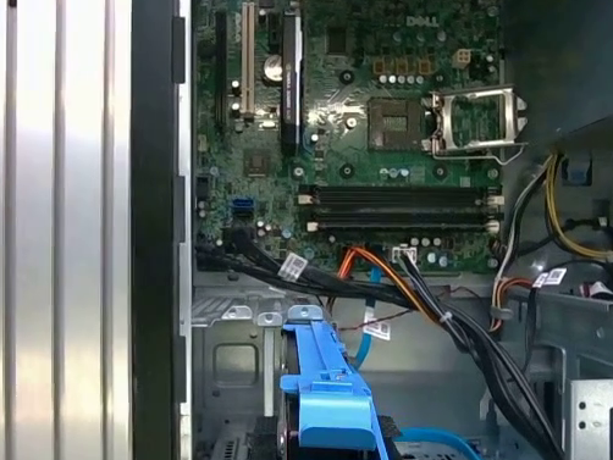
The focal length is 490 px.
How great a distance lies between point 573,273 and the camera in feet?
1.300

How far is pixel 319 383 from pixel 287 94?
228 mm

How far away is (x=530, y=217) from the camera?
405mm

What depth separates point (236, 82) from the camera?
37.5 cm

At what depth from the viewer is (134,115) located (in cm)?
22.3

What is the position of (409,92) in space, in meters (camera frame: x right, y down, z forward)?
(0.082, -0.110, 0.395)

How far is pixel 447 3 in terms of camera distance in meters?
0.400

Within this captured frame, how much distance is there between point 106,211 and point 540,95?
0.344m

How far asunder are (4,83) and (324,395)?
0.402 metres

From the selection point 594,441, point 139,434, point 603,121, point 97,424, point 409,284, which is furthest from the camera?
point 97,424

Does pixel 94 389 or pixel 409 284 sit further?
pixel 94 389

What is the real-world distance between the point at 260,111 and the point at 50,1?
20.1 centimetres

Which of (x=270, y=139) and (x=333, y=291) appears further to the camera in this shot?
(x=270, y=139)

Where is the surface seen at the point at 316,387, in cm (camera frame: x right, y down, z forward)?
(0.3, 4.3, 13.1)

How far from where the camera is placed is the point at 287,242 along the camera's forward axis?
381 mm

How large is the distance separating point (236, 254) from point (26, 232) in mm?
183

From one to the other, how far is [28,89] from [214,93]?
157 mm

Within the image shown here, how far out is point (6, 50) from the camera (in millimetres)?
394

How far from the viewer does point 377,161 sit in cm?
39.1

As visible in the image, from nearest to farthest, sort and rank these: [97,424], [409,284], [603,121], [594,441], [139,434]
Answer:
[139,434]
[594,441]
[603,121]
[409,284]
[97,424]

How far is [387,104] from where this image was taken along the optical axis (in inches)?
15.45

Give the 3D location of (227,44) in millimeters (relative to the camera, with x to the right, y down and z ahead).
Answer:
(-62, -145, 384)

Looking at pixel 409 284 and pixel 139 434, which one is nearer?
pixel 139 434
